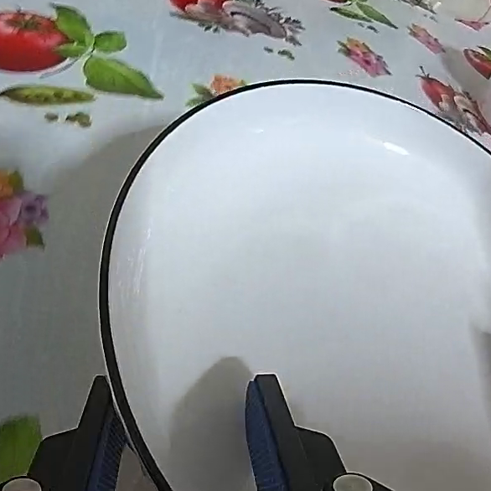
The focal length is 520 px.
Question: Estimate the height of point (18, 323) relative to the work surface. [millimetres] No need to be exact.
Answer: 0

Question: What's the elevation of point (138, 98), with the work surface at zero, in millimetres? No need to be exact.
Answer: 0

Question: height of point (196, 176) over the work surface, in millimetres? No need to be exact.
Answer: 82

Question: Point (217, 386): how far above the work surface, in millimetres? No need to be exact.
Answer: 67

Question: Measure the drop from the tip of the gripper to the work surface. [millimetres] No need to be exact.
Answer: 71

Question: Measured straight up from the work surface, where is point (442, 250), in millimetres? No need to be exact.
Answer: 85

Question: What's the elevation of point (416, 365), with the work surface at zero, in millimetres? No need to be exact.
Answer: 74

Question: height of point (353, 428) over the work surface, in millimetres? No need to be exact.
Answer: 71

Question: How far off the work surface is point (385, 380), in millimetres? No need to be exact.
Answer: 72

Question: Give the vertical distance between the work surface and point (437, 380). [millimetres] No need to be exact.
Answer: 75

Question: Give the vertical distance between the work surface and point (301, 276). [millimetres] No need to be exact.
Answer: 73

